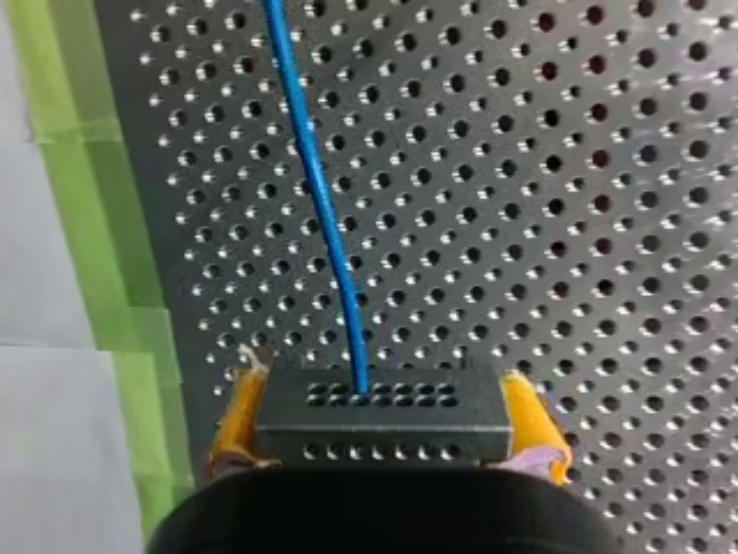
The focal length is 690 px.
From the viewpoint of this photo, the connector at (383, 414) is 11.7 cm away.
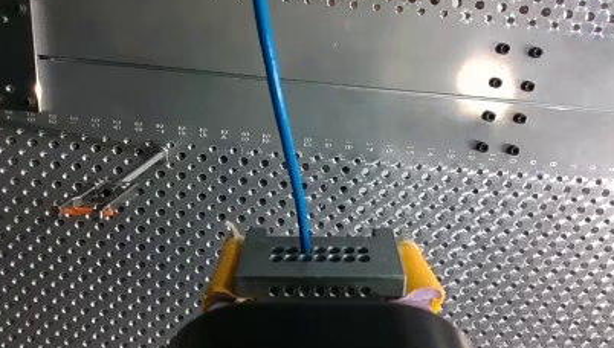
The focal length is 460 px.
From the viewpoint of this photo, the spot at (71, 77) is 42.7 cm away.
